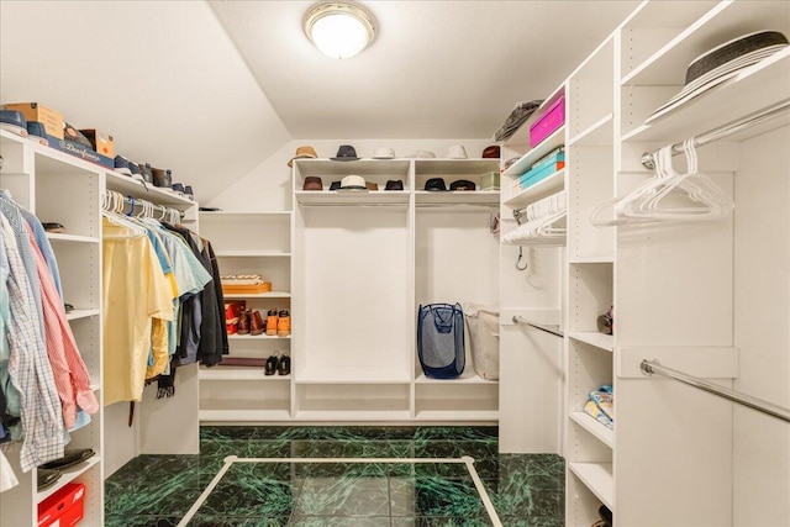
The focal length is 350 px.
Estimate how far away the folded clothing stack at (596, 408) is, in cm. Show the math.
Opposite edges: (607, 384), (608, 427)
Physical size ~ 16.9 cm
Size in pixels = sqrt((608 - 607)**2 + (427 - 384)**2) = 43 px
Depth = focal length * physical size / size in pixels = 350 * 16.9 / 43 = 137.6 cm
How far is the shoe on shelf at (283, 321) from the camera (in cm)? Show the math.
Opposite edges: (284, 310), (283, 336)
Physical size ~ 20.6 cm
Size in pixels = sqrt((284 - 283)**2 + (336 - 310)**2) = 26 px
Depth = focal length * physical size / size in pixels = 350 * 20.6 / 26 = 277.3 cm
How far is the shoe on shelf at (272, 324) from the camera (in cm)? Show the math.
Opposite edges: (272, 309), (271, 335)
Physical size ~ 20.3 cm
Size in pixels = sqrt((272 - 271)**2 + (335 - 309)**2) = 26 px
Depth = focal length * physical size / size in pixels = 350 * 20.3 / 26 = 273.3 cm
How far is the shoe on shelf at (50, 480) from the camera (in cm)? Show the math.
Opposite edges: (36, 474), (62, 474)
Physical size ~ 9.5 cm
Size in pixels = 62 - 36 = 26 px
Depth = focal length * physical size / size in pixels = 350 * 9.5 / 26 = 127.9 cm
